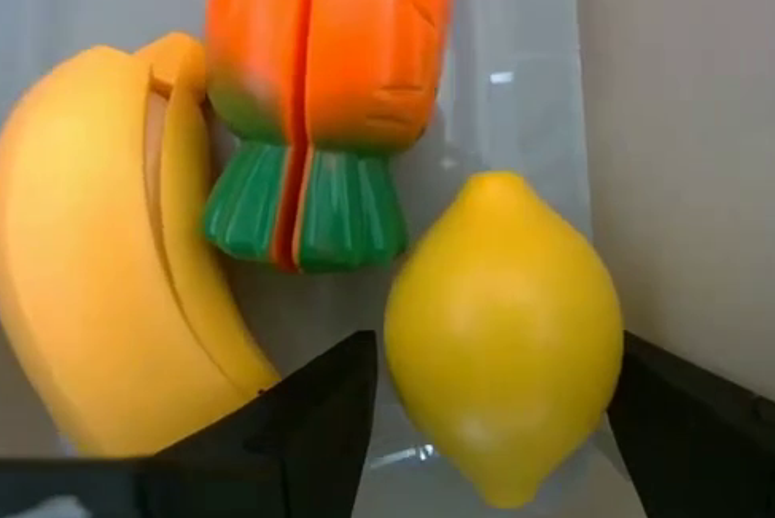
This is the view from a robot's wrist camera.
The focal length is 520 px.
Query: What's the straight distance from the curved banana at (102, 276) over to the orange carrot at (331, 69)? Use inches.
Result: 1.7 inches
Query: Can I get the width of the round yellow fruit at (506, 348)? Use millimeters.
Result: 41 millimeters
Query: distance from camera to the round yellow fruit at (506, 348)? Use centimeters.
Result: 7.5 centimeters
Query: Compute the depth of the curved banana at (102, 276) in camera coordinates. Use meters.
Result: 0.071 meters
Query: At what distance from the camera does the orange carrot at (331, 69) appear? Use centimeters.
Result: 7.0 centimeters
